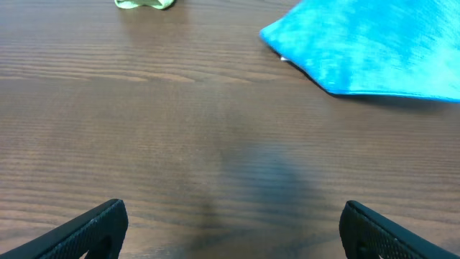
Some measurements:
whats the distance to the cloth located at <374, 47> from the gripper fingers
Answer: roughly 11 in
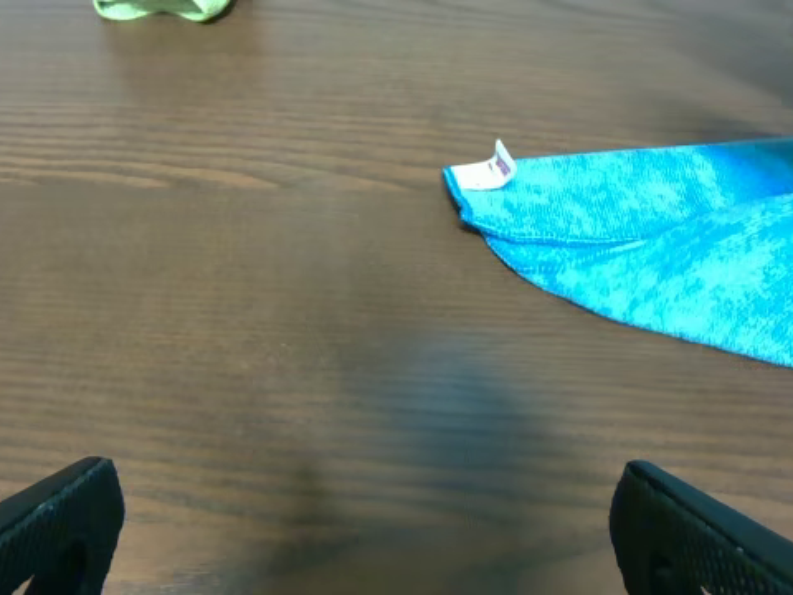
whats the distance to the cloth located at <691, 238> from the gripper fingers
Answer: roughly 10 in
